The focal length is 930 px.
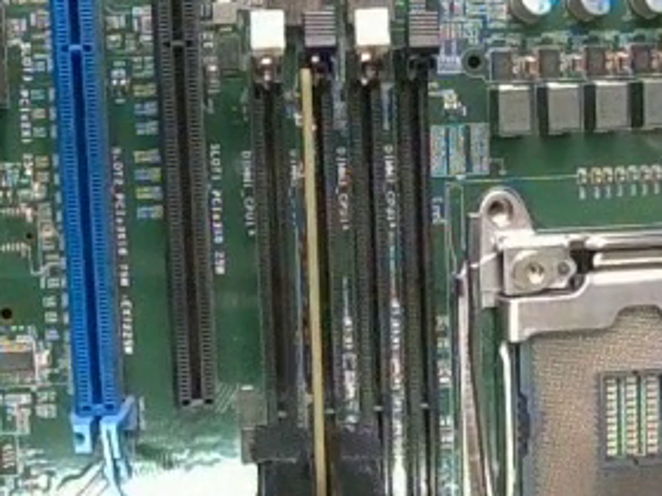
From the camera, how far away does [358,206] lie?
0.659ft

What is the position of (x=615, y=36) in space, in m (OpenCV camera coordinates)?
(0.062, -0.046, 0.203)

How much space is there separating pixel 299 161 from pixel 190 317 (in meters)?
0.040

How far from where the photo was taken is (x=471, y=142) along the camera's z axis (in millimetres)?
203

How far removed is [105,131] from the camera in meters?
0.192

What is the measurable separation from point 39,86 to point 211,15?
0.040 meters

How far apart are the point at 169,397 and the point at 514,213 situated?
0.279 feet

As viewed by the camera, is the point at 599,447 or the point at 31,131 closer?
the point at 31,131

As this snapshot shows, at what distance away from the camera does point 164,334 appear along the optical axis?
0.202 m

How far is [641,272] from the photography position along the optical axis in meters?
0.206

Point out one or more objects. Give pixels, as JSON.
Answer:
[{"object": "ram", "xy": [317, 272]}]

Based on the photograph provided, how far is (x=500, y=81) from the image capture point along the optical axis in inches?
7.95

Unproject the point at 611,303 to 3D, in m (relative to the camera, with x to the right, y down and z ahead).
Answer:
(0.060, 0.012, 0.206)

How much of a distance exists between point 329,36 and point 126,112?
48 millimetres

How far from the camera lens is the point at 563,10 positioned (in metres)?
0.201

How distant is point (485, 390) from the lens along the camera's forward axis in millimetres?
209
